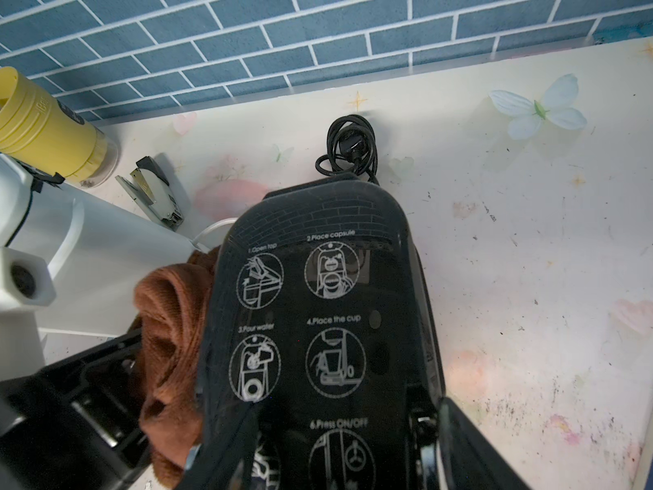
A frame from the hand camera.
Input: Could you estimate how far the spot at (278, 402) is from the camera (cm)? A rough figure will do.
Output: The depth is 10 centimeters.
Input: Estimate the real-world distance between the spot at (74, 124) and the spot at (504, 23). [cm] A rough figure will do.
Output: They're about 69 centimeters apart.
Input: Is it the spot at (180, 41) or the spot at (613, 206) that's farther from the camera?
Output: Looks like the spot at (180, 41).
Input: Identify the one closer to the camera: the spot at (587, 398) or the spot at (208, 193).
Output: The spot at (587, 398) is nearer.
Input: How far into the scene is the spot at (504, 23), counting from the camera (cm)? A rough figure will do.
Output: Roughly 38 centimeters.
